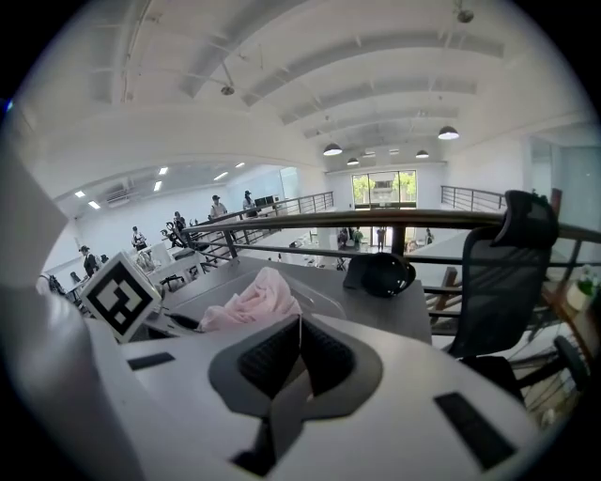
Straight-line distance, the point at (406, 173) to the metal railing @ (376, 221)? A rough figure will do. -> 23 ft
